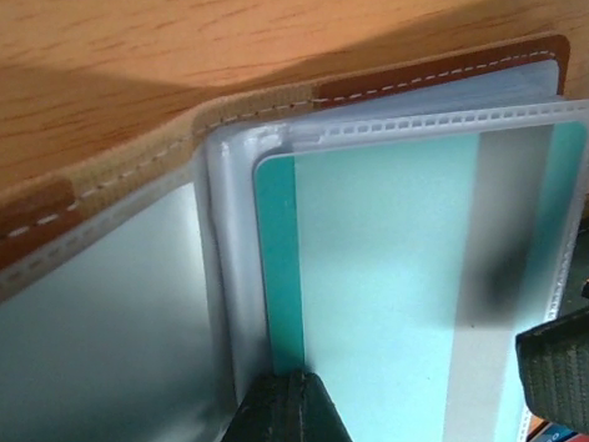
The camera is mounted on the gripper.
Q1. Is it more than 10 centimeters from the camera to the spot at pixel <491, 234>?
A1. no

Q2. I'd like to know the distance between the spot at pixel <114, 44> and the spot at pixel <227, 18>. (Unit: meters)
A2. 0.016 meters

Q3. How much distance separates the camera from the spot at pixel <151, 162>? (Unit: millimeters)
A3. 70 millimeters

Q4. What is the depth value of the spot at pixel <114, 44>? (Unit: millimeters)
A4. 63 millimeters

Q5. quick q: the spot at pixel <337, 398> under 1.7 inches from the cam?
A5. no

